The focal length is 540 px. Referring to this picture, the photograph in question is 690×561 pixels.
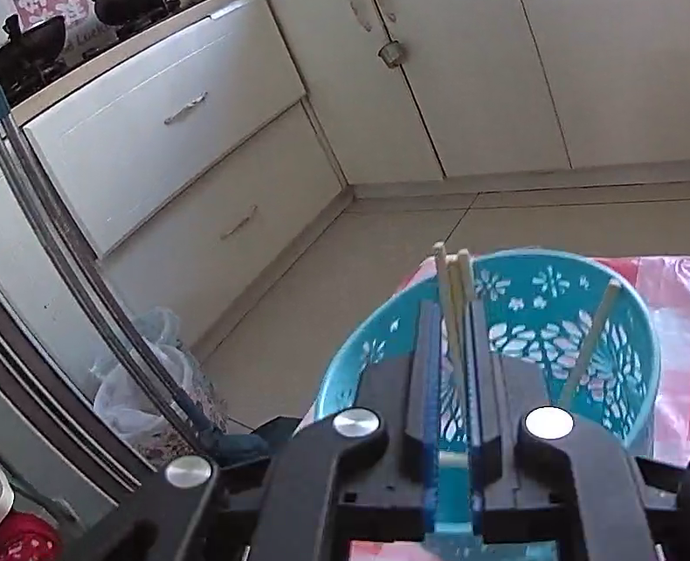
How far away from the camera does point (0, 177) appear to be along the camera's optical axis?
0.956 meters

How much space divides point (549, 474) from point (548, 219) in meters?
1.244

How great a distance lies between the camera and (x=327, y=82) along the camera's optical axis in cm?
144.8

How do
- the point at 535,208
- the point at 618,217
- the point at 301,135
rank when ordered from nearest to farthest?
the point at 618,217 → the point at 535,208 → the point at 301,135

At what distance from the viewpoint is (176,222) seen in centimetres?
127.0

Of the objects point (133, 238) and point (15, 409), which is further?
point (133, 238)

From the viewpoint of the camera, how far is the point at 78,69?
1020 mm

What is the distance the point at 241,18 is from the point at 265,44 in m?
0.106

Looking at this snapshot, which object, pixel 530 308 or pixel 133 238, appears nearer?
pixel 530 308

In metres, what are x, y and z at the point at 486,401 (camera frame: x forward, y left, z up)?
(0.089, -0.023, -0.021)

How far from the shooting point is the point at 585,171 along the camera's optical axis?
1.185 m

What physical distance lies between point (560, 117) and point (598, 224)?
10.43 inches

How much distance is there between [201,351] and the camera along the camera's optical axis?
136.6cm

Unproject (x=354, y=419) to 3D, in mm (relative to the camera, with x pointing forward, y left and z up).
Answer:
(86, -1, -23)

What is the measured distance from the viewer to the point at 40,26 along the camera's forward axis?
1.088 metres

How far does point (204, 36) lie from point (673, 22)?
3.596ft

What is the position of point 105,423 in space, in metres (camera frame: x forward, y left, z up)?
(0.526, 0.262, -0.160)

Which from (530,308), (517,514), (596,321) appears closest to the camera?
(517,514)

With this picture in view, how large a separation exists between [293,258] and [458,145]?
23.05 inches

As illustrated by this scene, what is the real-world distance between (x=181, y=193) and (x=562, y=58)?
947mm

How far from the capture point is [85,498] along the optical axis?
1.741 feet

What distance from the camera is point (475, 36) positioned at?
3.595ft

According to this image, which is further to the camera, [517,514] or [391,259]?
[391,259]
